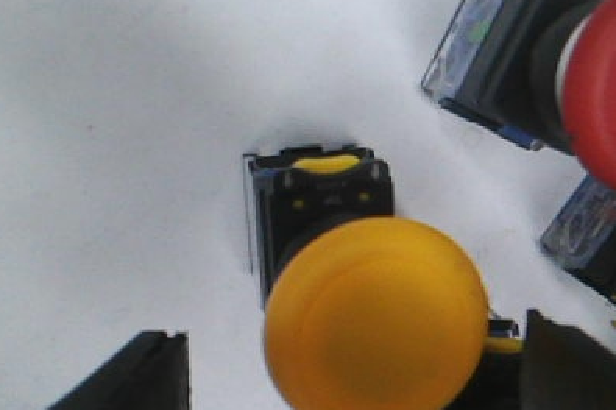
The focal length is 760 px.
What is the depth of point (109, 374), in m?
0.102
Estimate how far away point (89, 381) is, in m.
0.101
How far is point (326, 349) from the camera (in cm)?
12.5
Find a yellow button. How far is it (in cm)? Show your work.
Position in the image: (376, 326)
Edges: (265, 327), (487, 327)
Apparent size = 487 - 265 = 222 px
Actual size ≈ 3.8 cm
Distance = focal length · actual size / apparent size = 760 · 3.8 / 222 = 13.0 cm
